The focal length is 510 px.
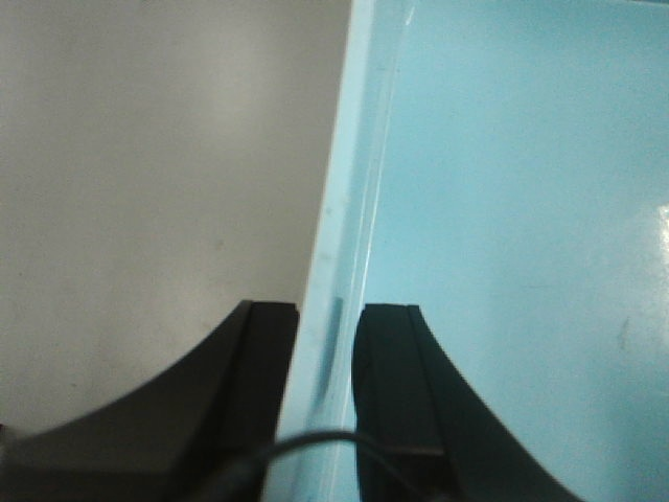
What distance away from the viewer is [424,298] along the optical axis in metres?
0.207

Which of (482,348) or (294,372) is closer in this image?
(294,372)

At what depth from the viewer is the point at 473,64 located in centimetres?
21.1

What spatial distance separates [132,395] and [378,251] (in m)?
0.153

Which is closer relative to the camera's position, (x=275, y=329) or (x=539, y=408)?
(x=275, y=329)

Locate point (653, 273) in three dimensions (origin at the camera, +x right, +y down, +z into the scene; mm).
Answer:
(122, 17, 192)

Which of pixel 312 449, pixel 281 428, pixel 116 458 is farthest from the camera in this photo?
pixel 312 449

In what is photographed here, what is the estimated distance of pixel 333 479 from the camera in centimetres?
21.9

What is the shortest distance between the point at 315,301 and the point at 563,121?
0.482 feet

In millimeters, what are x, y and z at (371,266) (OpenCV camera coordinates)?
(20, 16, 218)

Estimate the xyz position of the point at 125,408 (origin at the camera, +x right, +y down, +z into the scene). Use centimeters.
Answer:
(-2.7, 2.5, 7.2)

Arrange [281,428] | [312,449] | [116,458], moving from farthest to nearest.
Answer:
[312,449]
[281,428]
[116,458]

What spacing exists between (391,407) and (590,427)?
15.2cm

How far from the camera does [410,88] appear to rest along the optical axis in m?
0.222

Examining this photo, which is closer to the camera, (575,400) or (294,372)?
(294,372)

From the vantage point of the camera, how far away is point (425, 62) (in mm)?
220

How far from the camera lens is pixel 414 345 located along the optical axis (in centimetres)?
9.5

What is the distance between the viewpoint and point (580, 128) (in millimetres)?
200

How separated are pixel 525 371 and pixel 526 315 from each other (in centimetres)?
2.1

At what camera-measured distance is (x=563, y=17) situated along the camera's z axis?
20.8cm

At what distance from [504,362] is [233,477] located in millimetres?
152

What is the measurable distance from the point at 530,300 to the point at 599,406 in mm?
45

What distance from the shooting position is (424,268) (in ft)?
0.686
